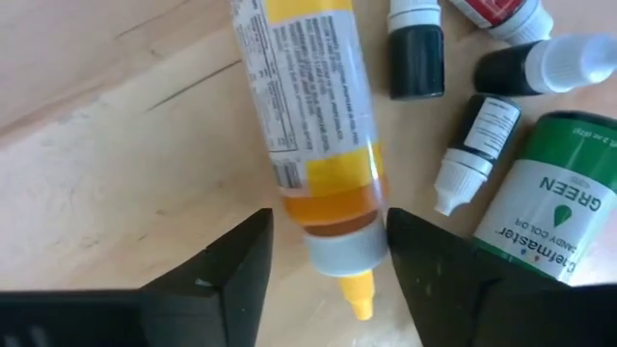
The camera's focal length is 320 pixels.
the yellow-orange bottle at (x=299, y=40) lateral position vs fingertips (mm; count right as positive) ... -13
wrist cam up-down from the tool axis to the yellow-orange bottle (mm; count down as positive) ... -59
